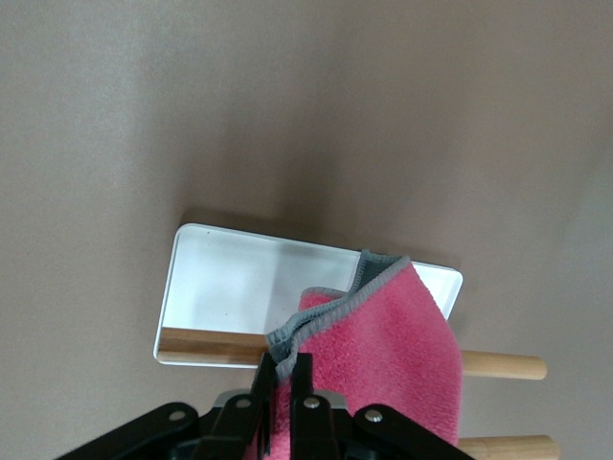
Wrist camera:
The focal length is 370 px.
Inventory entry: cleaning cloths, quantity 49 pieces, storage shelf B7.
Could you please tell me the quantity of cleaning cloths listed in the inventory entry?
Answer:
49 pieces
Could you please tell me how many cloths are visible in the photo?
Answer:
One cloth
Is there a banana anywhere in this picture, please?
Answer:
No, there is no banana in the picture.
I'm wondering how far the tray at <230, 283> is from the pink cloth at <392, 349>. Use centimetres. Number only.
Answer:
12.9
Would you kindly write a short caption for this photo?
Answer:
Gripper with a pink cloth over a white tray
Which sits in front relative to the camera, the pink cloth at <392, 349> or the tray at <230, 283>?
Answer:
pink cloth
